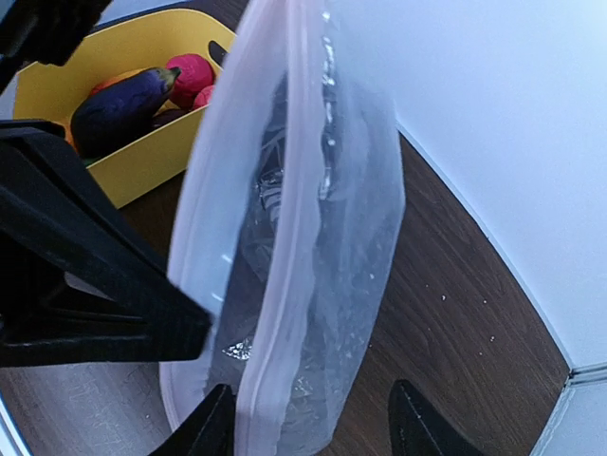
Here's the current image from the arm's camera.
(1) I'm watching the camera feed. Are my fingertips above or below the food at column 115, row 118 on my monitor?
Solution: The fingertips appear below the food at column 115, row 118 in the photo.
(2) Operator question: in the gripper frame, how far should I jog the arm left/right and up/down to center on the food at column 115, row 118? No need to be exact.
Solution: The gripper should go 21 cm to the left and 8 cm up.
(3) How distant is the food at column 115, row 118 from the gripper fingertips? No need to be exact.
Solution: Distance is 33 cm.
